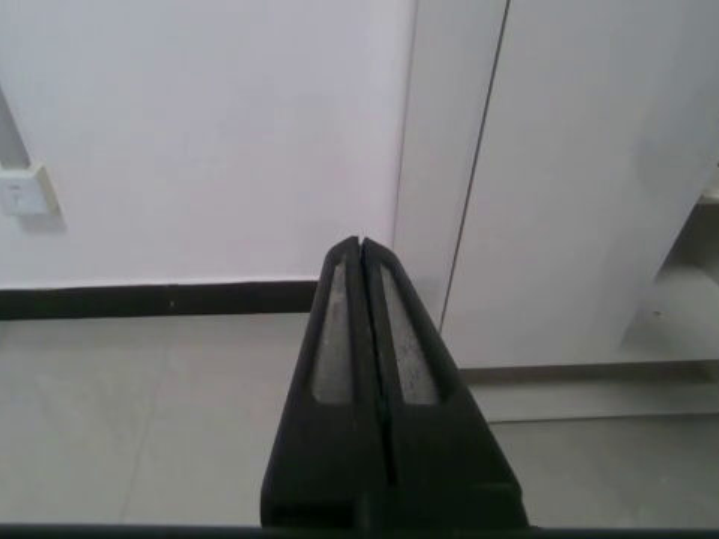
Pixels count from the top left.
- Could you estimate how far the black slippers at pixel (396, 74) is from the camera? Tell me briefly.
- I don't see any black slippers in this image.
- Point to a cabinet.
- (593, 180)
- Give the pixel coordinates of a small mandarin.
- This image doesn't seem to have a small mandarin in it.
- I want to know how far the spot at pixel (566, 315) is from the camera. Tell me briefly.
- Somewhere near 602mm.
